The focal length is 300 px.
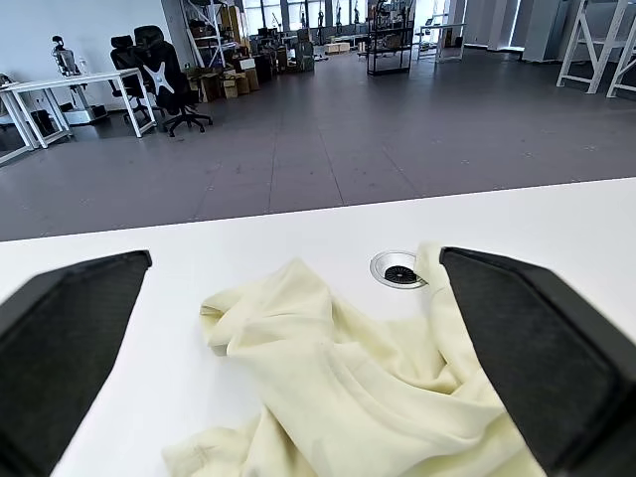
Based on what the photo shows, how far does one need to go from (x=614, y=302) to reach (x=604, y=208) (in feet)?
0.67

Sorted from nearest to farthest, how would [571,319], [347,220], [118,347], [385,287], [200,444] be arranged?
1. [571,319]
2. [118,347]
3. [200,444]
4. [385,287]
5. [347,220]

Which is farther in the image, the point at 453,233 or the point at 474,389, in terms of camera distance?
the point at 453,233

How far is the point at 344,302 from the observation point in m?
0.31

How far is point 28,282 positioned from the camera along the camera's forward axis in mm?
61

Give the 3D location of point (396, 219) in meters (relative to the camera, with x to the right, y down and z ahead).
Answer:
(0.115, -0.049, 0.437)

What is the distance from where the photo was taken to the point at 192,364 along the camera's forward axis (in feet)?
0.87

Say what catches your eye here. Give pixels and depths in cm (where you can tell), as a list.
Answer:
- grey floor [397, 140]
- round metal grommet [399, 268]: 34.3 cm

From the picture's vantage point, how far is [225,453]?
0.20 meters

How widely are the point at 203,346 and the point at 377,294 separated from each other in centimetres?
17.7

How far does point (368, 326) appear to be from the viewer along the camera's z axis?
278 millimetres

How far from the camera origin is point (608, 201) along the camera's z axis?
418 millimetres

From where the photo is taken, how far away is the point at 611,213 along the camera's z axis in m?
0.39

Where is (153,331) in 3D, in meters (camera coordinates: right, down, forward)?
(-0.163, 0.079, 0.300)

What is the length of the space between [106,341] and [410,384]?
0.21 meters

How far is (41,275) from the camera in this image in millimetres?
64

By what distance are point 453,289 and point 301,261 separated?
0.27 metres

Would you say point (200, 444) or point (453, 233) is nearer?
point (200, 444)
